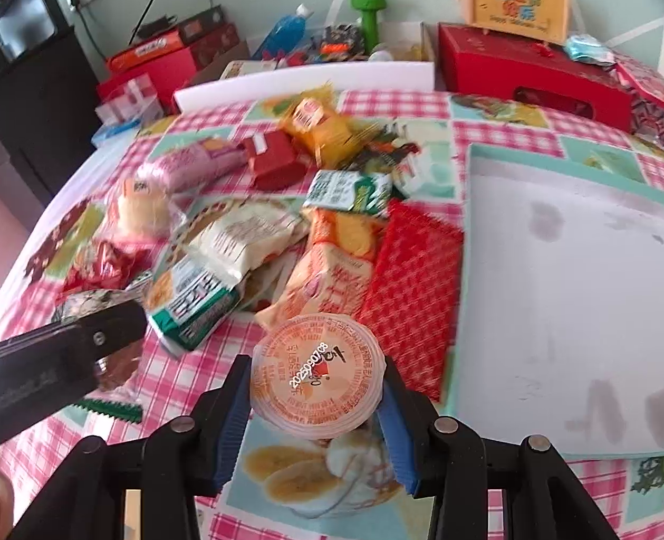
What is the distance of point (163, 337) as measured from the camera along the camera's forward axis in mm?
177

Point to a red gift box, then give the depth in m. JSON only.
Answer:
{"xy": [531, 69], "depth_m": 0.343}

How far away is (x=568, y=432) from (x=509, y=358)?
0.201ft

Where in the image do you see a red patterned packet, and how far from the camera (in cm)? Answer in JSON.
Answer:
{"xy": [410, 296], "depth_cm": 18.1}

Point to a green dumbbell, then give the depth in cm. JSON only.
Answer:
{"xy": [371, 13], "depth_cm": 48.8}

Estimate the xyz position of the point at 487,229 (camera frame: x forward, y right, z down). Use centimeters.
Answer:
(22.3, 11.7, -3.0)

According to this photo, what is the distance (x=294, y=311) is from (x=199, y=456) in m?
0.112

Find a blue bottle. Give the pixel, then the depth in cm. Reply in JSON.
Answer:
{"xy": [286, 29], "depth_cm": 51.9}

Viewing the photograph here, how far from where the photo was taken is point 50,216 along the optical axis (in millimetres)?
348

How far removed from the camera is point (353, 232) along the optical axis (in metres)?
0.201

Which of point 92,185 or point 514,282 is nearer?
point 514,282

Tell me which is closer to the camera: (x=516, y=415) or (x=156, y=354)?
(x=516, y=415)

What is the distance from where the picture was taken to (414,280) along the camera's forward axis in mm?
186

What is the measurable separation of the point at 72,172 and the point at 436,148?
2.462ft

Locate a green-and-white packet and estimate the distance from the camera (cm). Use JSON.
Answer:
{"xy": [194, 302], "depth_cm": 19.0}

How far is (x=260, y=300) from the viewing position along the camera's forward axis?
0.217 m

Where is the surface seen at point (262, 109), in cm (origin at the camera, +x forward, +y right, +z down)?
(37.1, -8.5, -20.6)

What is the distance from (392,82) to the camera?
37.3 centimetres

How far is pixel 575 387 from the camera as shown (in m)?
0.144

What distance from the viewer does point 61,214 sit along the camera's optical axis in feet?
1.120

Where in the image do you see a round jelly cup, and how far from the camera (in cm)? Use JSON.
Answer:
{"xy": [318, 376], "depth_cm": 10.7}

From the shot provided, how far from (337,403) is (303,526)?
0.094 metres

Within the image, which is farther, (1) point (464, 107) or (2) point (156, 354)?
(1) point (464, 107)
